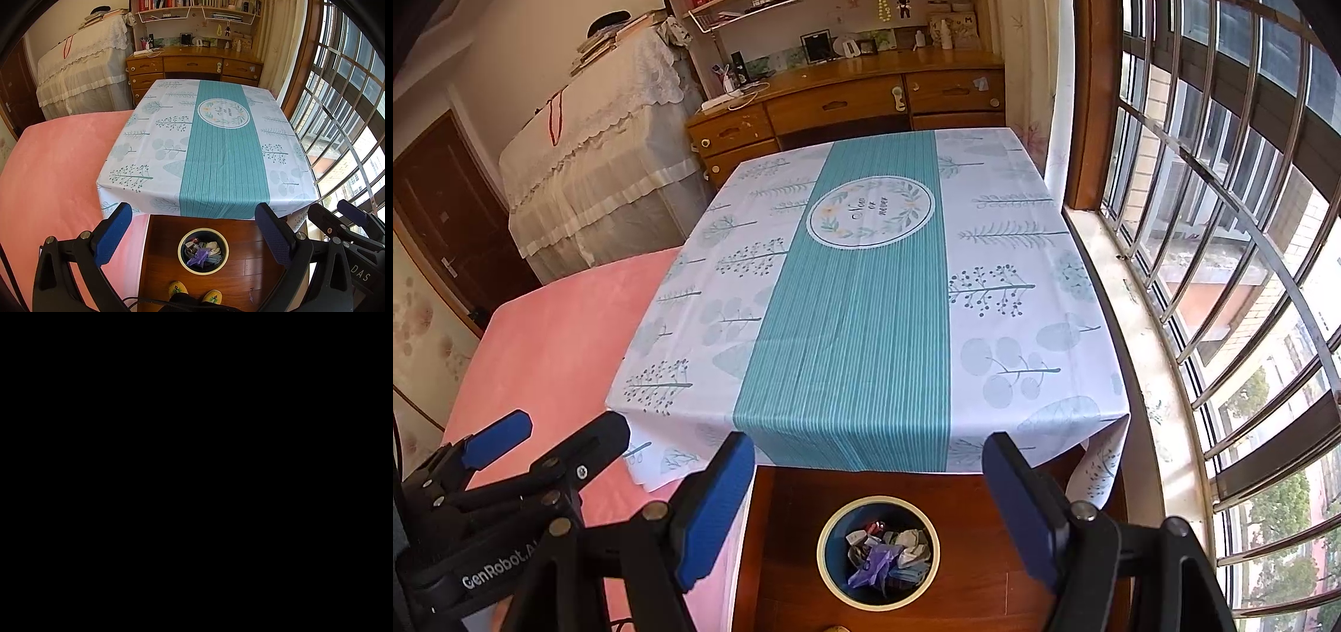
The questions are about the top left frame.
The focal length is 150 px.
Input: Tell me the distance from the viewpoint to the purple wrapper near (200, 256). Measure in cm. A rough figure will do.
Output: 64
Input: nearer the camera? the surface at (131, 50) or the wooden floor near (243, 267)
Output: wooden floor near (243, 267)
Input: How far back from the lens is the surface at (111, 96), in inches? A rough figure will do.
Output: 46
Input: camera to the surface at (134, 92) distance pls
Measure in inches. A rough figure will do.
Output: 49
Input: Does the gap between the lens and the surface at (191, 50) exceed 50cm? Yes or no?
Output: Yes.
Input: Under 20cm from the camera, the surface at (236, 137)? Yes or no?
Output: No.
